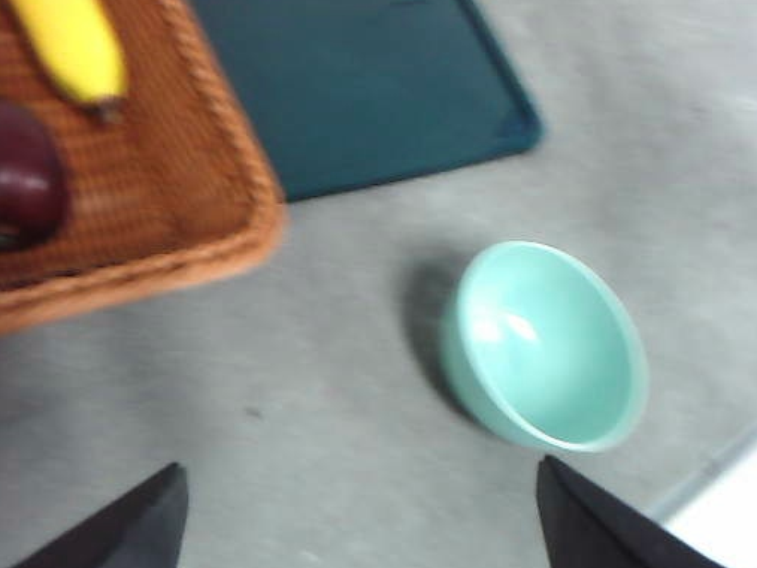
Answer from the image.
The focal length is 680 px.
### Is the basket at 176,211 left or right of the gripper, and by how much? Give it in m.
Looks like 0.097 metres to the left.

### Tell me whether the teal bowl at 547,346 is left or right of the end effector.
Right, judging by the image.

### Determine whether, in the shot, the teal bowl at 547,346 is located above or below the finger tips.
In the shot, the teal bowl at 547,346 is above the finger tips.

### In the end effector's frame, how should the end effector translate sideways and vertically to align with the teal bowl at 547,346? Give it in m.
It's 0.114 metres to the right and 0.096 metres down.

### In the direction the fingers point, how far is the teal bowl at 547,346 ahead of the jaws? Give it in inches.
11.4 inches ahead.

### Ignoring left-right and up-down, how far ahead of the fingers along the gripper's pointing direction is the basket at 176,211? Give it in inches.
Approximately 9.4 inches.

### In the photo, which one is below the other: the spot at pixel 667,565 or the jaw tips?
In the photo, the spot at pixel 667,565 is below the jaw tips.

